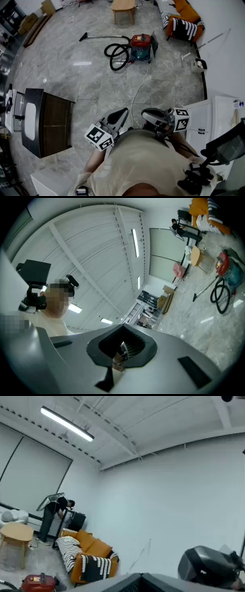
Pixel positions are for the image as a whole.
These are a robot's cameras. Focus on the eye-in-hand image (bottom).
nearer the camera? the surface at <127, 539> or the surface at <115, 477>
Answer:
the surface at <127, 539>
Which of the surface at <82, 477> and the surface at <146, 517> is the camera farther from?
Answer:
the surface at <82, 477>
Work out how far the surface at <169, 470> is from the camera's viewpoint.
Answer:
1.96 metres
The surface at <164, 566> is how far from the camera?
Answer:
1.26 metres
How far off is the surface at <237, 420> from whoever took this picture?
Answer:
1.20 metres
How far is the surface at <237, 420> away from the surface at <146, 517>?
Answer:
1.98 metres
